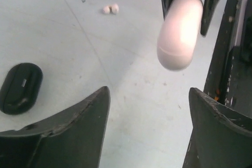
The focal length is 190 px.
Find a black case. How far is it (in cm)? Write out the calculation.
Pixel: (20, 88)
Opposite edges: (10, 115), (29, 63)
Size in pixels = sqrt((29 - 10)^2 + (115 - 63)^2) = 55 px
Real size: about 6.4 cm
Distance from the camera = focal length * real size / size in pixels = 190 * 6.4 / 55 = 22.1 cm
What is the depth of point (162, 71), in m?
0.289
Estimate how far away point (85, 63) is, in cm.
27.4
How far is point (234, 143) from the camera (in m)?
0.067
